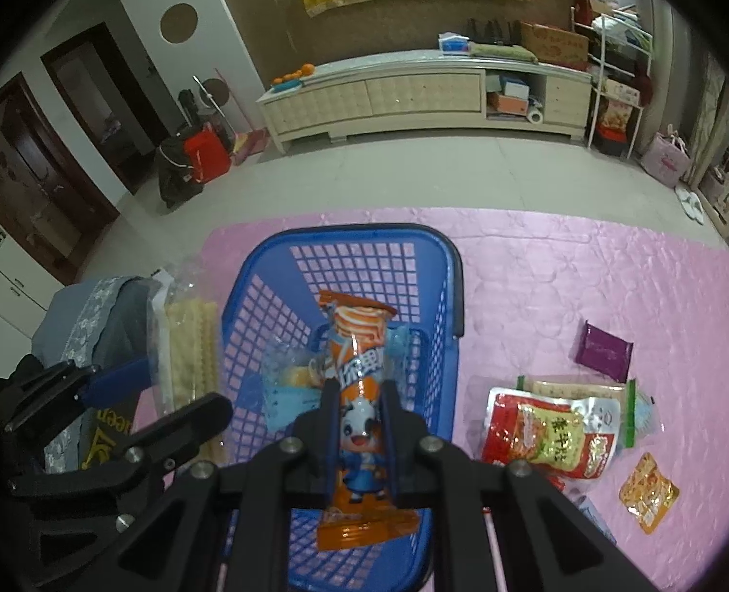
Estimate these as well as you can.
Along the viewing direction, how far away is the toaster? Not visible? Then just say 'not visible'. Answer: not visible
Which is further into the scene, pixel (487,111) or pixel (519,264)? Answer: Checking pixel (487,111) against pixel (519,264), the farther from the camera turns out to be pixel (487,111).
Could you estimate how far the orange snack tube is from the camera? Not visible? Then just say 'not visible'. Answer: The orange snack tube sits 0.107 metres from the camera.
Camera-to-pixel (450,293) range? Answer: The camera sees pixel (450,293) at a depth of 0.164 metres.
